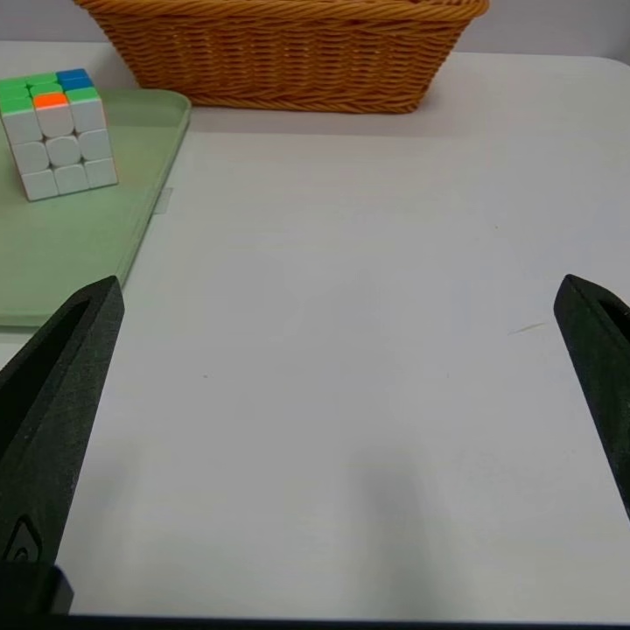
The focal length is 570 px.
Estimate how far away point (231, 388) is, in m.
0.24
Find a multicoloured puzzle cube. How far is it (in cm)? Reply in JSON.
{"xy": [52, 108], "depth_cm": 31.0}
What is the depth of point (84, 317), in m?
0.10
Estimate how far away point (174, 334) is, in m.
0.26
